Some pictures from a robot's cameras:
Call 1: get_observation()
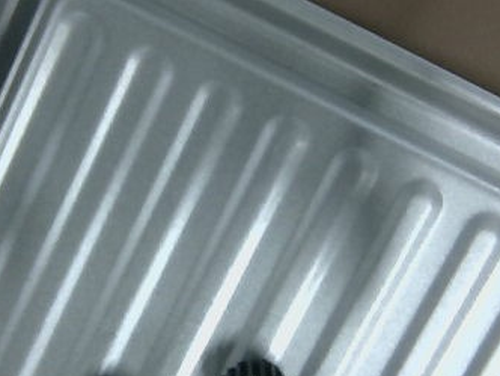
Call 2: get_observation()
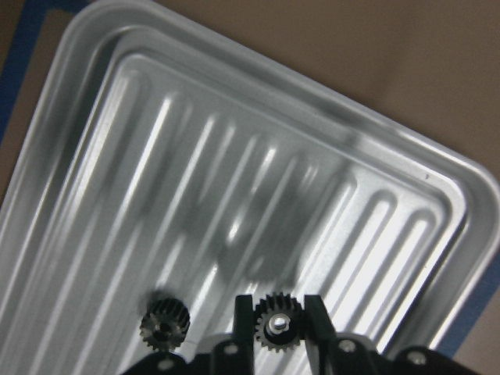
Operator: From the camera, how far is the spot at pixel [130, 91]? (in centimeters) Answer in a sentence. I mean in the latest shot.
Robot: The distance between the lens and the spot at pixel [130, 91] is 19.4 centimetres.
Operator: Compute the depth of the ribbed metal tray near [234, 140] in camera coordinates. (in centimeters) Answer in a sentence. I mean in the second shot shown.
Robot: The distance from the camera to the ribbed metal tray near [234, 140] is 19.9 centimetres.
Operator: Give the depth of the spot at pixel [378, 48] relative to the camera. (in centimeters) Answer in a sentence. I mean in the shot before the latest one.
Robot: Seen from the camera, the spot at pixel [378, 48] lies at a depth of 18.9 centimetres.
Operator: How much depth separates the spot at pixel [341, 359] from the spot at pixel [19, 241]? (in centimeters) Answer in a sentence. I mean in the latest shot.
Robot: The range offset of the spot at pixel [19, 241] beyond the spot at pixel [341, 359] is 9.7 centimetres.
